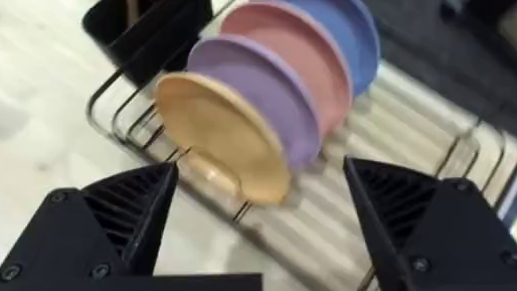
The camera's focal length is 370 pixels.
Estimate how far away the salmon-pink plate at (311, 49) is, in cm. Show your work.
Actual size ≈ 15.5 cm
Edges: (246, 3), (349, 108)
Size in the image = √((349 − 246)² + (108 − 3)²) = 147 px
Distance from the camera = focal length × actual size / size in the image = 370 × 15.5 / 147 = 39.0 cm
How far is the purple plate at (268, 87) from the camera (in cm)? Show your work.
Actual size ≈ 15.6 cm
Edges: (208, 38), (320, 145)
Size in the image = √((320 − 208)² + (145 − 38)²) = 155 px
Distance from the camera = focal length × actual size / size in the image = 370 × 15.6 / 155 = 37.2 cm
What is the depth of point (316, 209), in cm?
45.5
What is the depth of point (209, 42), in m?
0.37
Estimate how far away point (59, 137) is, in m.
0.48
